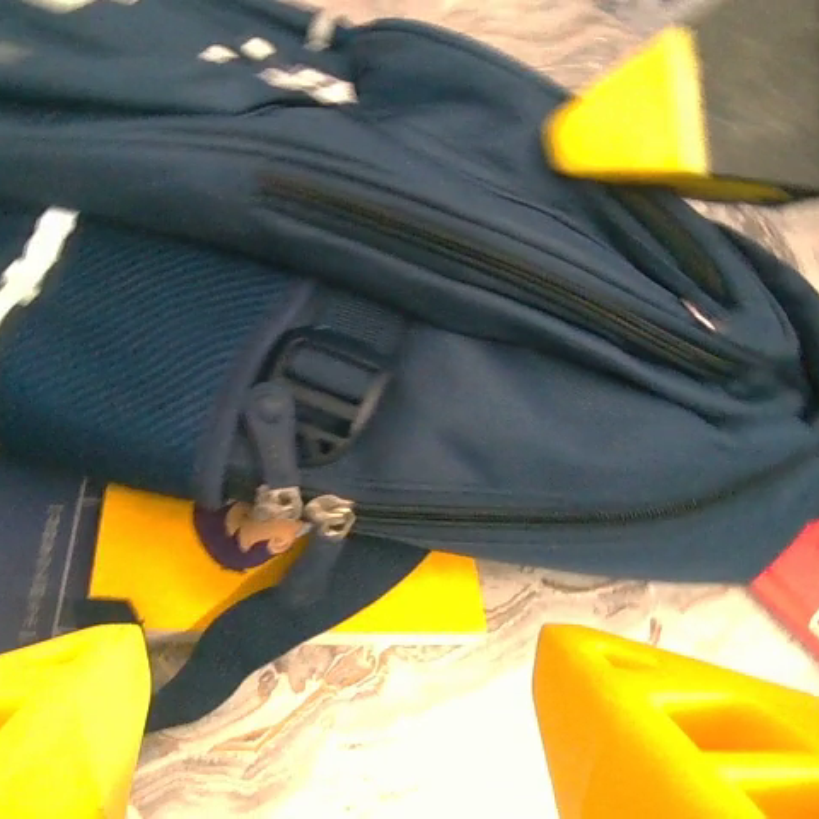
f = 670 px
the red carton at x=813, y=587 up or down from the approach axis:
down
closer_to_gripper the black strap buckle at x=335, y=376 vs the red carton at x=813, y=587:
the black strap buckle
